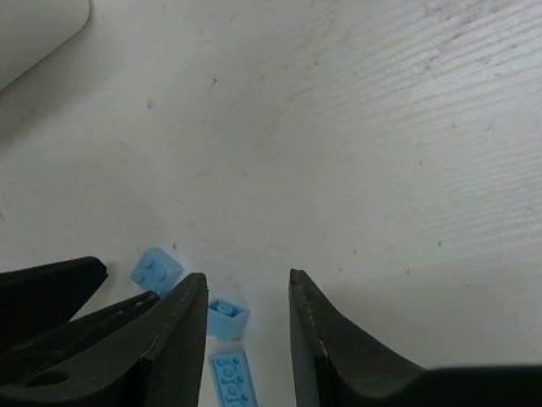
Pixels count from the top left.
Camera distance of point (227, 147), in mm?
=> Roughly 208 millimeters.
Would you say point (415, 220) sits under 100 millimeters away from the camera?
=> No.
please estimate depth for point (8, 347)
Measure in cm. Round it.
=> Roughly 19 centimeters.
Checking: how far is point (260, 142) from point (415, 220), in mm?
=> Roughly 68 millimeters.
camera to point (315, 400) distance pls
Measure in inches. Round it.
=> Roughly 3 inches.
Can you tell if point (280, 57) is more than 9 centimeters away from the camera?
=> Yes.
